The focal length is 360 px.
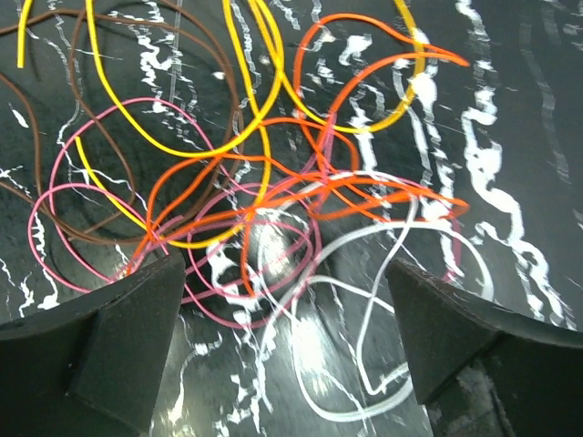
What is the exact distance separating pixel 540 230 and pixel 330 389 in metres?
0.168

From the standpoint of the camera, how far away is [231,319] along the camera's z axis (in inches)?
7.65

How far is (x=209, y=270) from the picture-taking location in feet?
0.630

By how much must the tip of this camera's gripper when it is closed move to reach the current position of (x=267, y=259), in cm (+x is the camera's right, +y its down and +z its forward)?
(-1.2, 0.1, 4.8)

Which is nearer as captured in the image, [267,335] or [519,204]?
[267,335]

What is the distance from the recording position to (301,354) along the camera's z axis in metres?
0.201

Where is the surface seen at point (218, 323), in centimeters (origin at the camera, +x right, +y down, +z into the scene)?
(-4.1, 5.5, 19.3)

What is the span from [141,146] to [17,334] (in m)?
0.141

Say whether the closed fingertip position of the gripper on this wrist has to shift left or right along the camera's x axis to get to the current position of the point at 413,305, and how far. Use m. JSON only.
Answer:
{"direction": "right", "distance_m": 0.044}

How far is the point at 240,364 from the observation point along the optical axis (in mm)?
195

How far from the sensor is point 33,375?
59mm

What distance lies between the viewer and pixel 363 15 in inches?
8.19

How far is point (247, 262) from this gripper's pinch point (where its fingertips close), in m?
0.052

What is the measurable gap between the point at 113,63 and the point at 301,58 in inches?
3.96

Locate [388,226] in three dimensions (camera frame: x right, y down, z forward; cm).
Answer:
(5.7, 0.3, 21.0)

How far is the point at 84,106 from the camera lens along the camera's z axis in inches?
7.14

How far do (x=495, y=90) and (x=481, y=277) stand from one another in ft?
0.389

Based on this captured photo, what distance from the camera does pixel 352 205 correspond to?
20.6 centimetres

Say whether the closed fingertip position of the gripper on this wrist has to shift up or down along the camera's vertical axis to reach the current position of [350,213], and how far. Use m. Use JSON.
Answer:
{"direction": "up", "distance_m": 0.024}

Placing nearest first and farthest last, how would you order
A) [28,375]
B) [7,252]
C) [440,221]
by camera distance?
[28,375] → [7,252] → [440,221]

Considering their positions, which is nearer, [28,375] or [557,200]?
[28,375]

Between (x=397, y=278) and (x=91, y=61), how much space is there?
0.608ft

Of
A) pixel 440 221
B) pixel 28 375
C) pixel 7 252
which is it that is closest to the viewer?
pixel 28 375

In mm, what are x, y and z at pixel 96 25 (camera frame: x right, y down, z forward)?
(-103, -103, 183)

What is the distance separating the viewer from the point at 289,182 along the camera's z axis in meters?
0.199

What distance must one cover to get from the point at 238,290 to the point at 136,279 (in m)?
0.089

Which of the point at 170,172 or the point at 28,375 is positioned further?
the point at 170,172
